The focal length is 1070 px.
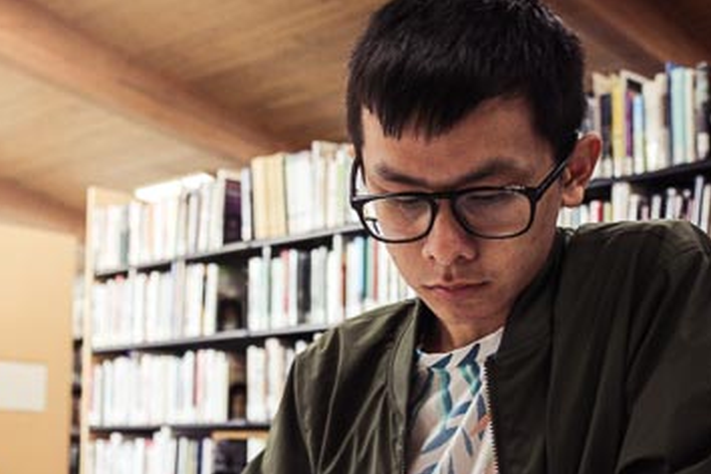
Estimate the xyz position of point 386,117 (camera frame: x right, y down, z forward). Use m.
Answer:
(0.03, -0.11, 1.04)

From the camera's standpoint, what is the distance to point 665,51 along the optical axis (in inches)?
225

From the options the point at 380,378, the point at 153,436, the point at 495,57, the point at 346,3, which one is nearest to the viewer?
the point at 495,57

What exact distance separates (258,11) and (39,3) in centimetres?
125

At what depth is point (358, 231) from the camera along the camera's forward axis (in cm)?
397

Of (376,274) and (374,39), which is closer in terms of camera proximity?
(374,39)

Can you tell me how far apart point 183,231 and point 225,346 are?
21.1 inches

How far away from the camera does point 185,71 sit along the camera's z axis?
22.3ft

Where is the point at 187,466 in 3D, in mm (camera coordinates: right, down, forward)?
(-695, 955, 4369)

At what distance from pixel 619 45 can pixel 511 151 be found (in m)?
4.71

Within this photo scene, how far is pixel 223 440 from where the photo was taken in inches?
168

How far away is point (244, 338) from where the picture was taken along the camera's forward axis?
432 centimetres

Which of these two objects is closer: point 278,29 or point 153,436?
point 153,436

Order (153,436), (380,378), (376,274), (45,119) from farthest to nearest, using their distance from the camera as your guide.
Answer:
(45,119), (153,436), (376,274), (380,378)

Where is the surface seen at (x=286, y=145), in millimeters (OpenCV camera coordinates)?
(-484, -634, 7483)

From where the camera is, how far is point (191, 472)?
4.35 metres

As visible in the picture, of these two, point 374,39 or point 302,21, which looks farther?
point 302,21

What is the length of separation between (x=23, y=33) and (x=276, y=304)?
275cm

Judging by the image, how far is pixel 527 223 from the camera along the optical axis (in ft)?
3.42

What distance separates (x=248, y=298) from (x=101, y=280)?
1.09m

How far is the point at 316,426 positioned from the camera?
125 centimetres

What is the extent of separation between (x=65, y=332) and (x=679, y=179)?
3.30 metres

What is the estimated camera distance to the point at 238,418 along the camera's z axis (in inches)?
168
